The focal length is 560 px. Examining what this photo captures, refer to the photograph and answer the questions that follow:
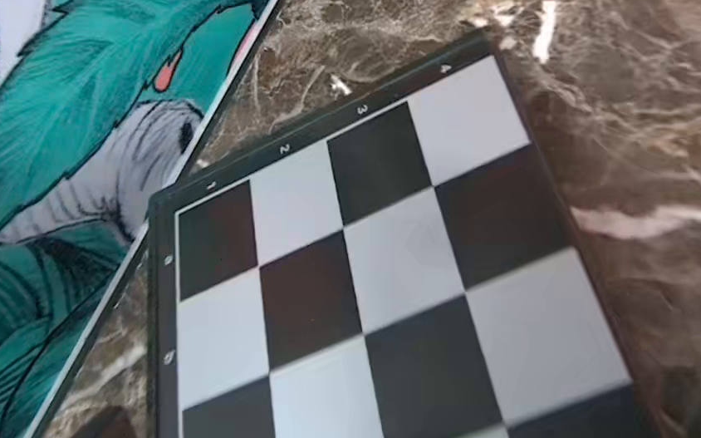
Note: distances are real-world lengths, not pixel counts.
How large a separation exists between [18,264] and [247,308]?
15.4 cm

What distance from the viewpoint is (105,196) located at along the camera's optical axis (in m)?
0.308

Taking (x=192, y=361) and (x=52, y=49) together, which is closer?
(x=192, y=361)

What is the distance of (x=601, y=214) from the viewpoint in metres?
0.171

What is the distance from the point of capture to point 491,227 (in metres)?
0.159

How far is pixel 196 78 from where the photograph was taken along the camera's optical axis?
0.324m

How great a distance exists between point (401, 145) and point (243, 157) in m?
0.064

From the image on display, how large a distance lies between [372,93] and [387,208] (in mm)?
41

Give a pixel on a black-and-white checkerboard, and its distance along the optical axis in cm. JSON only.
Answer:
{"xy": [366, 366], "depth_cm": 16.5}

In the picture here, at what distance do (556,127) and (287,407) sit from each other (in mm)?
119

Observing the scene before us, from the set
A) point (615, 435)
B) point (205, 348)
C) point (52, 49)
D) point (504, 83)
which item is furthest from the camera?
point (52, 49)

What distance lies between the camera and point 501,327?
0.491 feet

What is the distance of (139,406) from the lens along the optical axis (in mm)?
237

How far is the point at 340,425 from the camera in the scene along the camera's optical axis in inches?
6.44

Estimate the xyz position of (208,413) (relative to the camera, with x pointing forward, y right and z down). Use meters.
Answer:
(0.185, -0.041, 0.052)

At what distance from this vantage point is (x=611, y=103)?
178 millimetres

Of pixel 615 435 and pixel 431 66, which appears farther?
pixel 431 66

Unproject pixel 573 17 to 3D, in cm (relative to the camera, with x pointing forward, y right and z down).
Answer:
(19.3, 8.4, -7.0)
